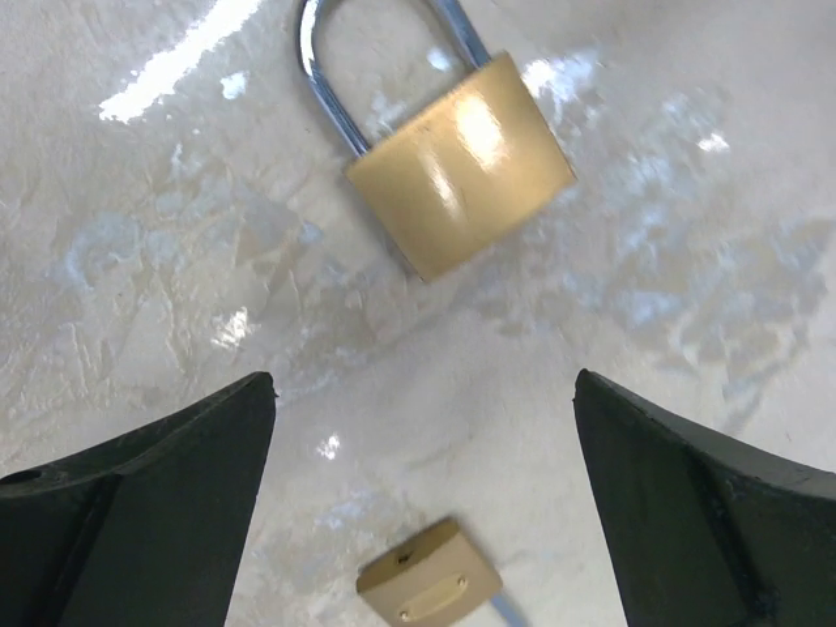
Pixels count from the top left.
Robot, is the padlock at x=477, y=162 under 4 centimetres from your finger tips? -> no
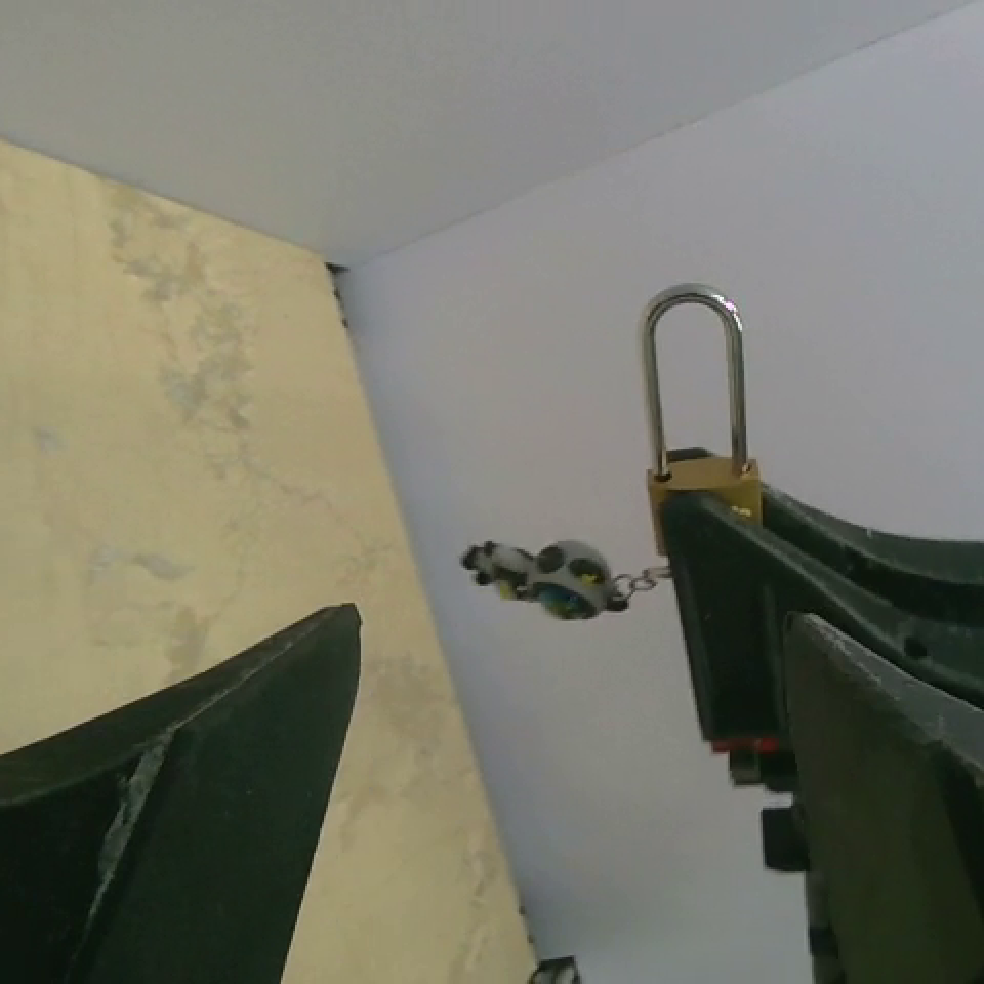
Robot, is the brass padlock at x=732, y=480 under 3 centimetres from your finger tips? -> no
